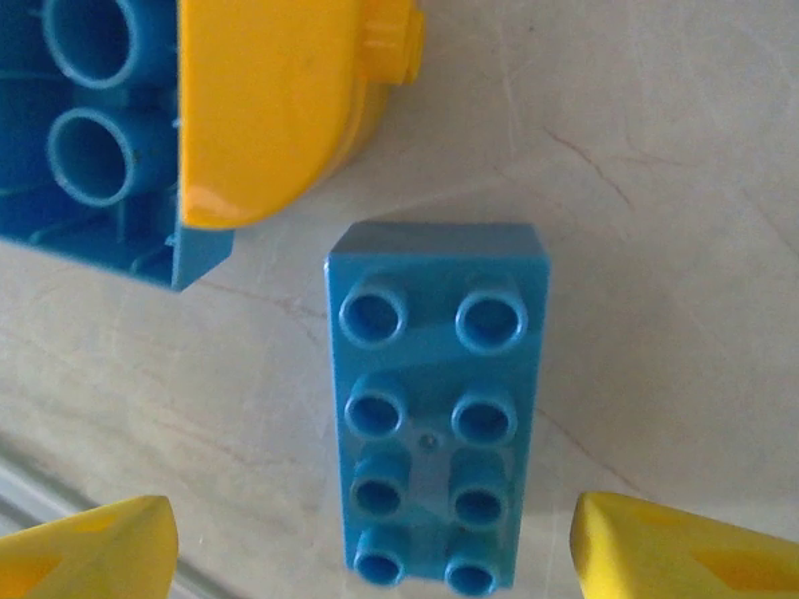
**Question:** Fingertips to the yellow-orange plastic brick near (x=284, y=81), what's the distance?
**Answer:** 2.8 in away.

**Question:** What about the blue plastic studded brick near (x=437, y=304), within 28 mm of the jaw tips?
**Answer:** nope

